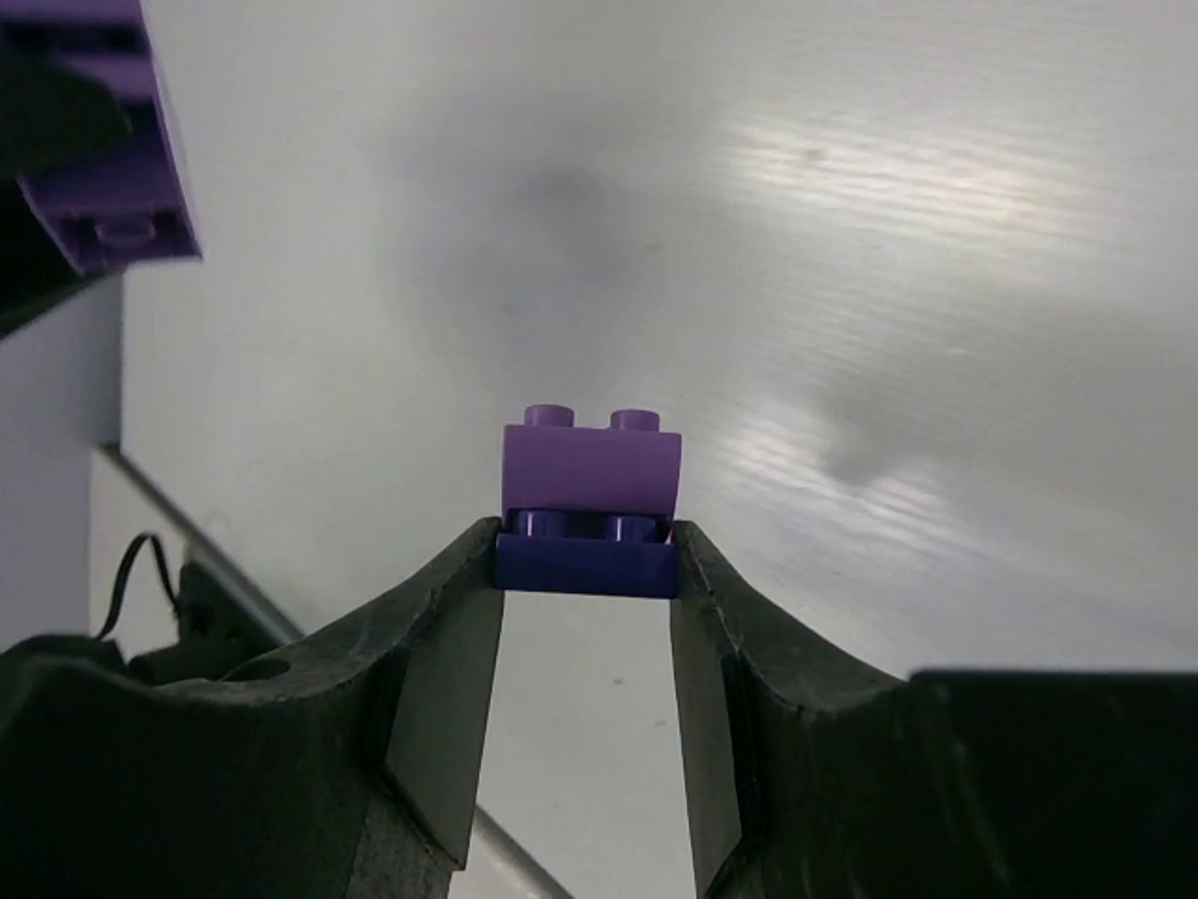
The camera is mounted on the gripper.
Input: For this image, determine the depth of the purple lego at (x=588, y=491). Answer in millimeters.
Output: 132 mm
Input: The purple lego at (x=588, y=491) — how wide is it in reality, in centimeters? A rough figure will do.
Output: 3 cm
